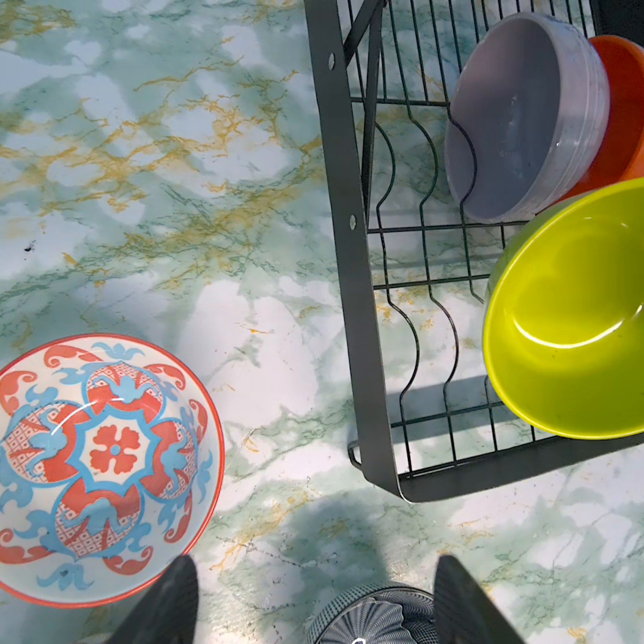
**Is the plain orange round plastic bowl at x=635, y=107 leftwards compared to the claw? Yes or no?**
No

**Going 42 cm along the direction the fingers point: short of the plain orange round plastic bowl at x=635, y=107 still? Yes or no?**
No

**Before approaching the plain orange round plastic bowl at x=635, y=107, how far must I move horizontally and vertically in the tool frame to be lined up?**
20.7 cm to the right / 9.7 cm up

